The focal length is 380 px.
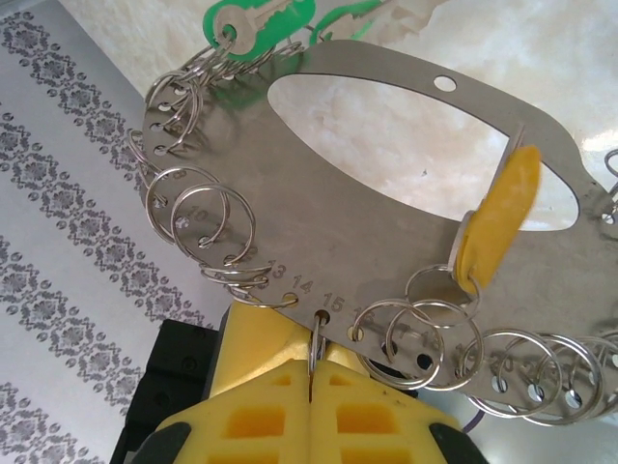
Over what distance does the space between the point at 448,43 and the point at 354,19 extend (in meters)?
0.066

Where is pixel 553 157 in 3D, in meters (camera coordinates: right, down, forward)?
(0.141, -0.045, 0.216)

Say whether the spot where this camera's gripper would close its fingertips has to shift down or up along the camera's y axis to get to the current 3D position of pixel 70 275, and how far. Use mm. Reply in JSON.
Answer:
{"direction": "down", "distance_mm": 30}

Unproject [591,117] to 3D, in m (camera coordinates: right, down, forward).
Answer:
(0.146, -0.061, 0.194)

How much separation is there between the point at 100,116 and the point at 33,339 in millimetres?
385

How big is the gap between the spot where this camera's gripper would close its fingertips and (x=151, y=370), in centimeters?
9.8

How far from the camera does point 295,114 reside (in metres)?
0.369

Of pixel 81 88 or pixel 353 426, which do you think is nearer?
pixel 353 426

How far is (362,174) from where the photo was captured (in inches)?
14.23

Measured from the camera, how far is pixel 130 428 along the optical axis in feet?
0.494

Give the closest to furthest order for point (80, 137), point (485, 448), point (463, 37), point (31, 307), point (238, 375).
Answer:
point (238, 375)
point (463, 37)
point (485, 448)
point (31, 307)
point (80, 137)

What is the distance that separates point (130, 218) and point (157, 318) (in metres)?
0.182

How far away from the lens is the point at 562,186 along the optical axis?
9.03 inches

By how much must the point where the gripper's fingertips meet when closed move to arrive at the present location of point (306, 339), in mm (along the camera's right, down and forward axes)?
(-1, -5, 17)

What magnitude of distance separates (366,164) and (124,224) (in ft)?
1.613

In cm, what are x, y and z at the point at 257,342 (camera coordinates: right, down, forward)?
(-1.5, 3.2, 11.2)

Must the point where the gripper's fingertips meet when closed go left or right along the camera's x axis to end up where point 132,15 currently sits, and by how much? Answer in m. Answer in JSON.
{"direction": "left", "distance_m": 0.217}

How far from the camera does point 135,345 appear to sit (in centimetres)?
64.9

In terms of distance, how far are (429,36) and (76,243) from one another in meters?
0.624

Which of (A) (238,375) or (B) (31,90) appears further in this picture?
(B) (31,90)

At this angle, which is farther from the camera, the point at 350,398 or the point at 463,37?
the point at 463,37

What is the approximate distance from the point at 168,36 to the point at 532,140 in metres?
0.404

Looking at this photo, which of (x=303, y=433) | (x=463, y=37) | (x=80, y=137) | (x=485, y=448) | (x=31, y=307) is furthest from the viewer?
(x=80, y=137)

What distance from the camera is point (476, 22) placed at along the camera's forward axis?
0.659ft

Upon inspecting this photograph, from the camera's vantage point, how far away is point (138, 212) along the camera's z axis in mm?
673

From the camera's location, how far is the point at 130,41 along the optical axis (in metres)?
0.514

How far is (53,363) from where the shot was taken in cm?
59.7
